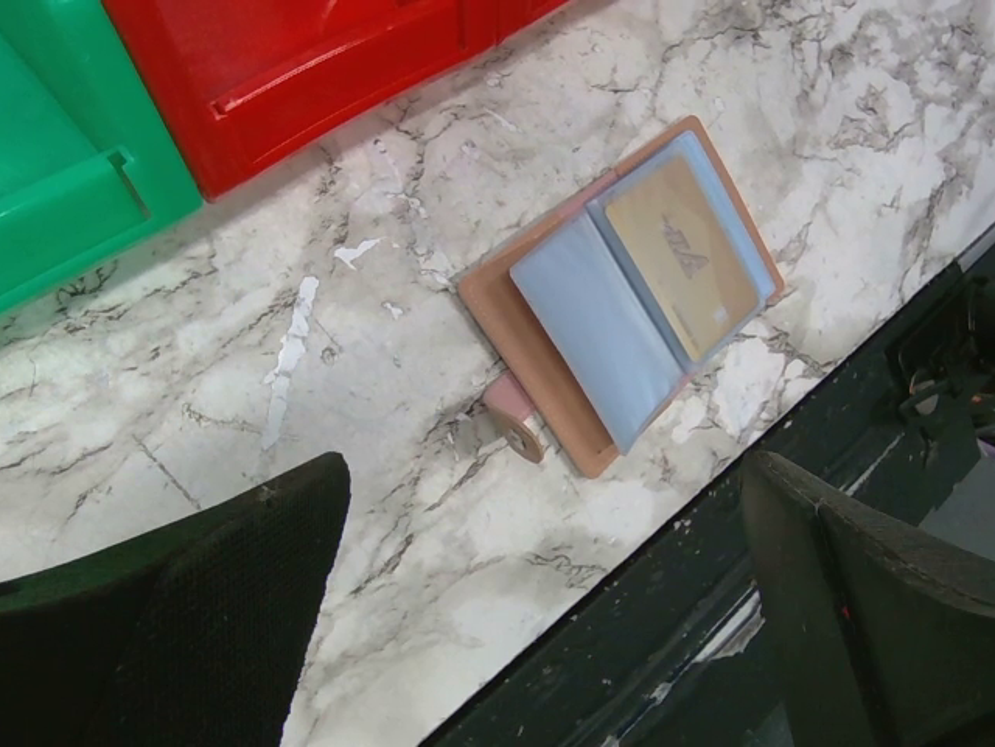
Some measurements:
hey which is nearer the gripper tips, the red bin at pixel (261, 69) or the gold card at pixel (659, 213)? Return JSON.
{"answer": "red bin"}
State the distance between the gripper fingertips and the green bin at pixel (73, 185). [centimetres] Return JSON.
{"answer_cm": 14.2}
